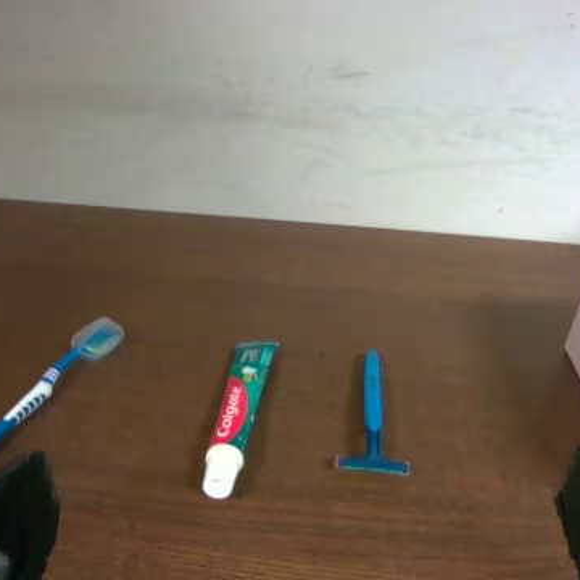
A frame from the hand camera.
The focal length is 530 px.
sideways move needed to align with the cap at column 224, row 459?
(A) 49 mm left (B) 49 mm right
A
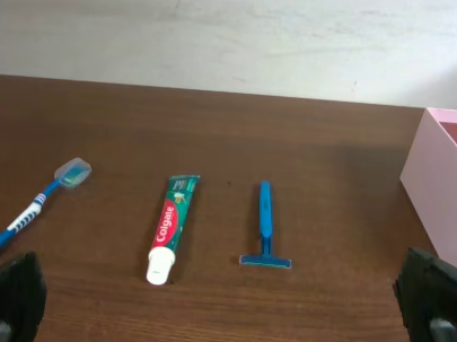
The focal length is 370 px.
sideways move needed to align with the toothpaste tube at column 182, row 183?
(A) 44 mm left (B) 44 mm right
A
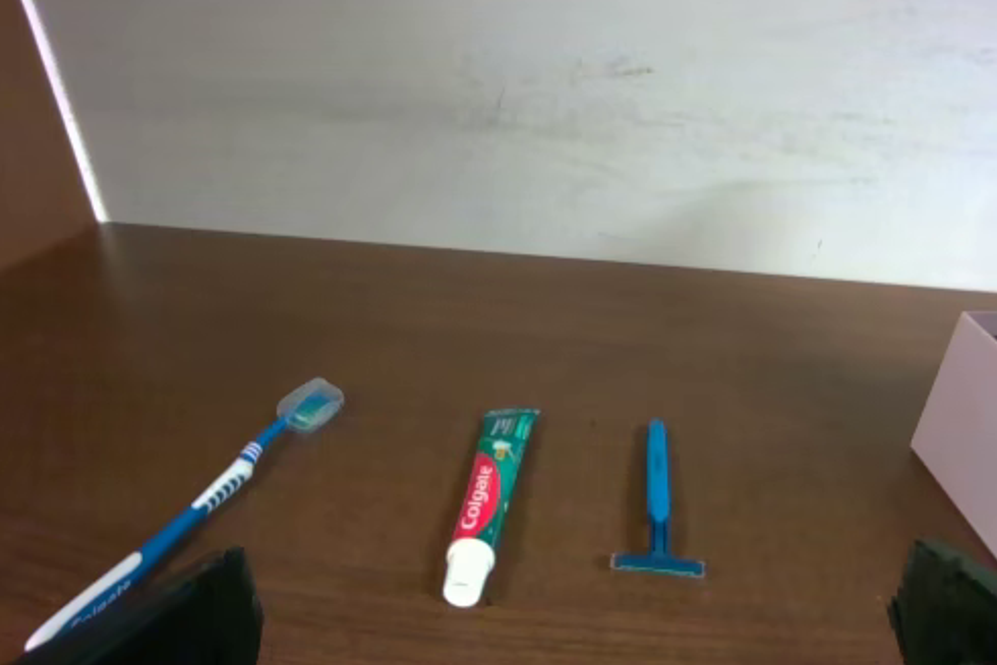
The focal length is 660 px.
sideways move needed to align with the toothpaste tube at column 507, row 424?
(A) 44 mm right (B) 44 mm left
B
